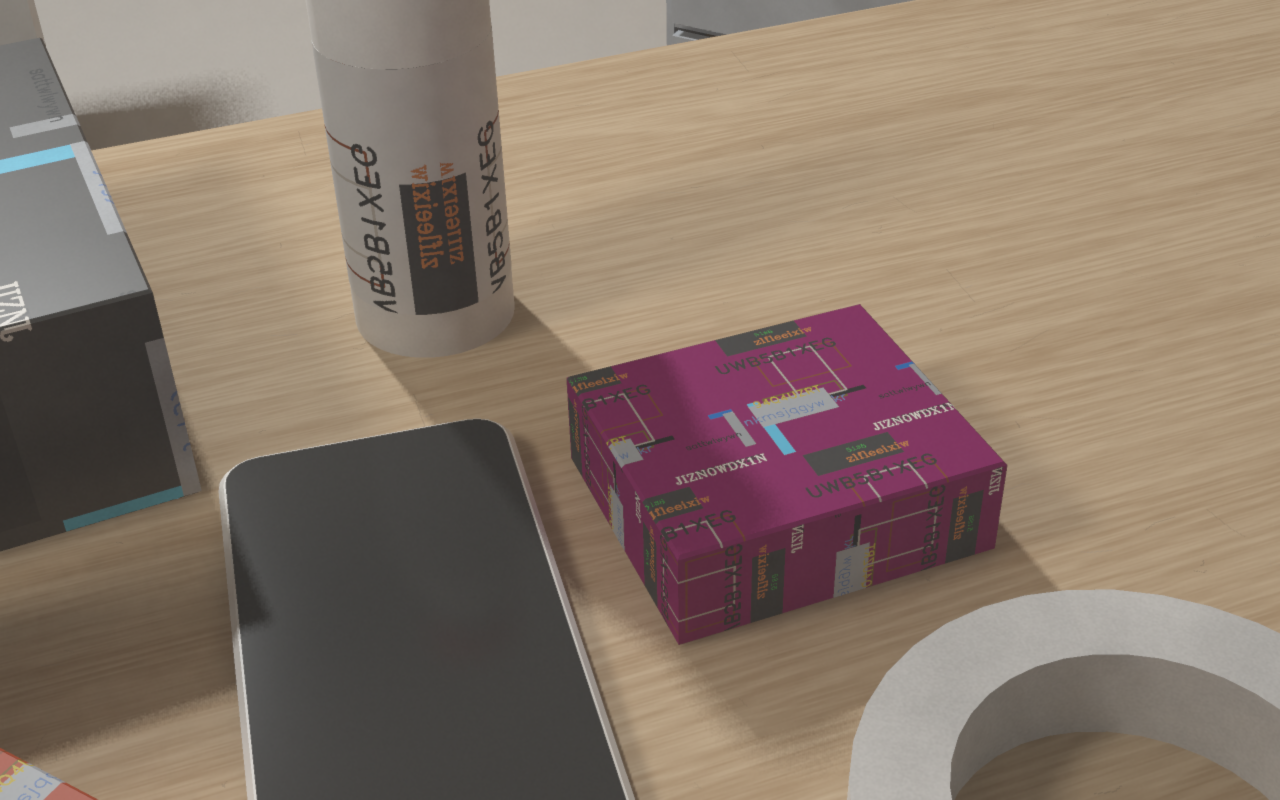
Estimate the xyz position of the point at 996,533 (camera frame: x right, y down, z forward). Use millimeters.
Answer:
(87, 32, 390)

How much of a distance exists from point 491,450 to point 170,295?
0.453 feet

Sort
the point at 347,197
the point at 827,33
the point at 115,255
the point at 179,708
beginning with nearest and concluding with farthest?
the point at 179,708 < the point at 115,255 < the point at 347,197 < the point at 827,33

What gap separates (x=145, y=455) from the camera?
0.403m

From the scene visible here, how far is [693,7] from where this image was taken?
1.439 meters

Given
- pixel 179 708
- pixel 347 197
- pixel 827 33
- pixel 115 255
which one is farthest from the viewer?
pixel 827 33

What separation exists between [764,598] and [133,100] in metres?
1.839

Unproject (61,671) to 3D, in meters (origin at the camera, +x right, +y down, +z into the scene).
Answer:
(-0.133, 0.062, 0.368)

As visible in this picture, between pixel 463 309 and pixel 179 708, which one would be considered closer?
pixel 179 708

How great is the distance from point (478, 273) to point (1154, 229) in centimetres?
21.8

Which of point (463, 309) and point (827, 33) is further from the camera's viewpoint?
point (827, 33)

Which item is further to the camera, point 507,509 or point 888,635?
point 507,509

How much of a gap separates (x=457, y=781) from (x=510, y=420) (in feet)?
0.430

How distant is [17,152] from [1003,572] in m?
0.282

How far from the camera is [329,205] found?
533mm

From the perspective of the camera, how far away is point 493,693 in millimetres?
349

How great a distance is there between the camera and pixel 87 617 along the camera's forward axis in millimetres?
382

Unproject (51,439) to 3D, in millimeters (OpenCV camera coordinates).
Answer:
(-143, 10, 389)

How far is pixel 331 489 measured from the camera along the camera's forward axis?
405mm

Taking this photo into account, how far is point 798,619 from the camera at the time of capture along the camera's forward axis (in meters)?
0.376

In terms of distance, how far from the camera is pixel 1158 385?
445 mm

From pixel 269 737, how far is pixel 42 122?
0.670 ft

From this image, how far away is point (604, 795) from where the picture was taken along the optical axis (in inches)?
12.85
